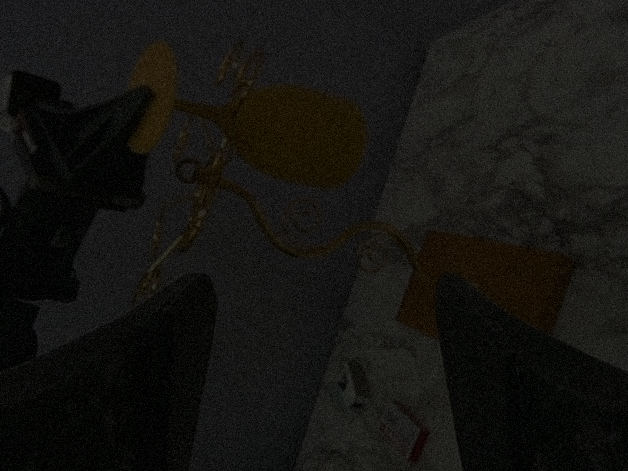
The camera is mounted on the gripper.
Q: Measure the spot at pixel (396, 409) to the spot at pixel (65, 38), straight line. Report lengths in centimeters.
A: 61.5 centimetres
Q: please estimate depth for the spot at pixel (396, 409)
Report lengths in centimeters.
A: 62.1 centimetres
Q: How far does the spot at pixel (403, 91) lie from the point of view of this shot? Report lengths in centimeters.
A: 92.4 centimetres
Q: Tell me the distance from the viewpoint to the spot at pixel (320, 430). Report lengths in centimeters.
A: 76.8 centimetres
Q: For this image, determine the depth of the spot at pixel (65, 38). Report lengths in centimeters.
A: 70.1 centimetres
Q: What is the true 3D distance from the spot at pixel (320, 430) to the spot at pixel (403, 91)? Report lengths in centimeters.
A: 56.2 centimetres
